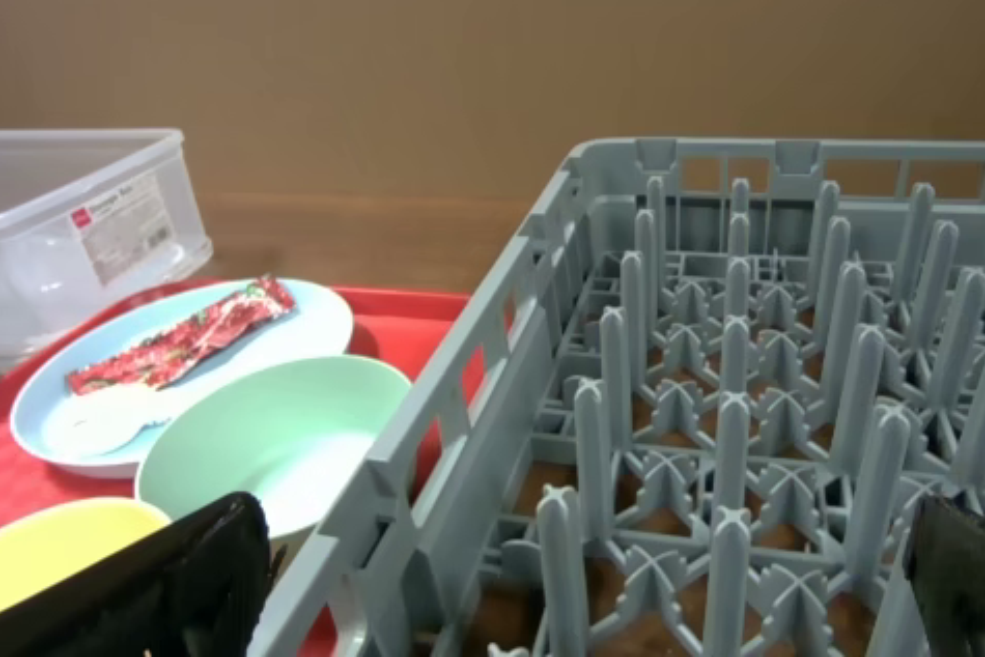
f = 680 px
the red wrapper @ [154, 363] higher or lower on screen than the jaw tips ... higher
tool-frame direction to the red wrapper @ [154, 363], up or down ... down
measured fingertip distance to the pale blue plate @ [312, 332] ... 39.1cm
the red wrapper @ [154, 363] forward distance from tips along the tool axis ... 27.8cm
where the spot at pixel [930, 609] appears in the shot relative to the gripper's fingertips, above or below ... below
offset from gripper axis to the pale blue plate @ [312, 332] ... left 18.4cm, down 14.2cm
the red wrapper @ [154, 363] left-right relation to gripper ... left
